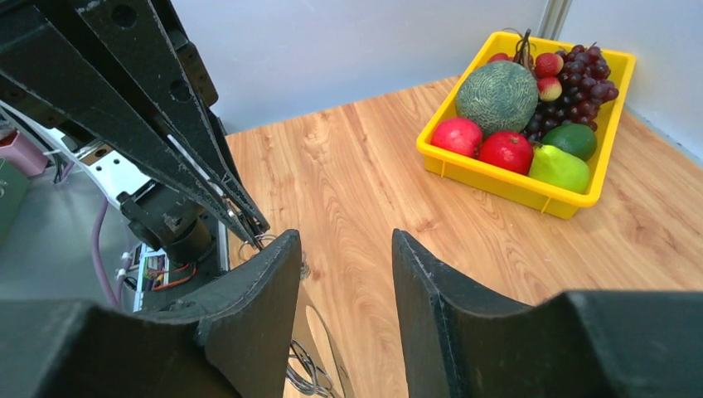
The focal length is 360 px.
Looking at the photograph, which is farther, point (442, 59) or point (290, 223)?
point (442, 59)

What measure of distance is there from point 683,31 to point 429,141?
0.412 m

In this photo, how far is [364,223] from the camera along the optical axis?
20.69 inches

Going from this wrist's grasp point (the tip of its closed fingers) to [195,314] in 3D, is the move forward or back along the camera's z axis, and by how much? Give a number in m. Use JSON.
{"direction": "back", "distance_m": 0.086}

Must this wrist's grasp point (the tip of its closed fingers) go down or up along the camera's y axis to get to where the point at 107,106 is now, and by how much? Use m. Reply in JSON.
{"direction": "up", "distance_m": 0.051}

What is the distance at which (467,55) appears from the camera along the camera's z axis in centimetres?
75.8

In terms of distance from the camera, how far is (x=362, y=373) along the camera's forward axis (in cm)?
39.8

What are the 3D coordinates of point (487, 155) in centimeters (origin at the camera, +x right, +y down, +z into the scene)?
(20.1, -5.9, 50.8)

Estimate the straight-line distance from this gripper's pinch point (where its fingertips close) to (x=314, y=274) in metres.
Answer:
0.345

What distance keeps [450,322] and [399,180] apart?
0.511 metres

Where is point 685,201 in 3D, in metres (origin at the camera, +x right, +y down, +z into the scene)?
(0.471, 0.006, 0.492)

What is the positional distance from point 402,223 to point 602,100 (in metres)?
0.364

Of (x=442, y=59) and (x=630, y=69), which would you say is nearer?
(x=630, y=69)

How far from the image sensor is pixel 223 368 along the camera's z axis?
60mm

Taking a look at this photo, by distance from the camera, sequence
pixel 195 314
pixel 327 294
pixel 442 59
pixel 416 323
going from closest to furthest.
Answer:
pixel 195 314, pixel 416 323, pixel 327 294, pixel 442 59

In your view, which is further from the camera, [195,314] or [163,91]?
[163,91]

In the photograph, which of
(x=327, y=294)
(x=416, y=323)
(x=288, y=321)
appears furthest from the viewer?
(x=327, y=294)

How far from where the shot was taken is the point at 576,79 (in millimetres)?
542

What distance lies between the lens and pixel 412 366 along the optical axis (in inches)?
4.11

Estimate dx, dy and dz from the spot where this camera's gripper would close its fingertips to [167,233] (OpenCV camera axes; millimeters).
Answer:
(-201, 24, 257)

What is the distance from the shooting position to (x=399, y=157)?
60.1 centimetres

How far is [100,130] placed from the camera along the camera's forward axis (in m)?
0.133

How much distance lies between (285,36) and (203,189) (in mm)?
547

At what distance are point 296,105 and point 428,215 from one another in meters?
0.375

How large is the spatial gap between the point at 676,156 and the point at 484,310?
684 mm

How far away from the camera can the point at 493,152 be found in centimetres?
50.2

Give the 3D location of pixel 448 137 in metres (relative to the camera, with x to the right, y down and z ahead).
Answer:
(0.148, -0.088, 0.522)
